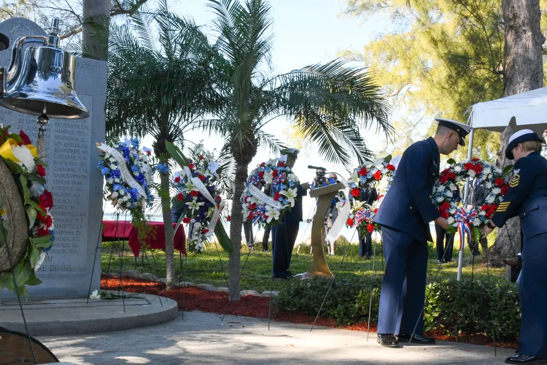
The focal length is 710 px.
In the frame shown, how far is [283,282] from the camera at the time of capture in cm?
1102

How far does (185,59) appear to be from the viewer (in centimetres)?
1131

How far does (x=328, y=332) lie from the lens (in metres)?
7.84

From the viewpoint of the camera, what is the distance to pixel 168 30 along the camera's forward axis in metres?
11.4

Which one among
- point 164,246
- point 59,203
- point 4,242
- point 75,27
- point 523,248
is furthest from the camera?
point 75,27

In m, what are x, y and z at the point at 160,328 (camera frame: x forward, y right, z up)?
(7.75, -1.25, -1.62)

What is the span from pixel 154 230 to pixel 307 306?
546 cm

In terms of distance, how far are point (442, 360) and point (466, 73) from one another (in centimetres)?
1804

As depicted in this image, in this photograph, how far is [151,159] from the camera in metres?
9.77

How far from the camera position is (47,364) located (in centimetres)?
337

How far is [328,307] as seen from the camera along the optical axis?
853 centimetres

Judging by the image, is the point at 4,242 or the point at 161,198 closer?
the point at 4,242

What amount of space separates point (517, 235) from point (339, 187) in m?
5.17

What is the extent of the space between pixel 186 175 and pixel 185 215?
1.98 feet

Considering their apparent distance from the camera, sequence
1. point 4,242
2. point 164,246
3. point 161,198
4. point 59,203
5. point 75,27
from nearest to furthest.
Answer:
point 4,242 → point 59,203 → point 161,198 → point 164,246 → point 75,27

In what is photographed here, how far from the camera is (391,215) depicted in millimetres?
6880

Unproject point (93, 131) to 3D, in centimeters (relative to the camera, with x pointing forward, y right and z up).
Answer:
(982, -252, 72)

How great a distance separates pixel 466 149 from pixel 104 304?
1862 cm

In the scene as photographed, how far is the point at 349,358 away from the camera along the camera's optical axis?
6317 mm

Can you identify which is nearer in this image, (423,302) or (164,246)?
(423,302)

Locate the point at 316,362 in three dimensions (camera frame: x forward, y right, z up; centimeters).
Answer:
(611, 37, -155)

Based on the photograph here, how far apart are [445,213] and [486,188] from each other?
49cm

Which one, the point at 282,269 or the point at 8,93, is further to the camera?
the point at 282,269
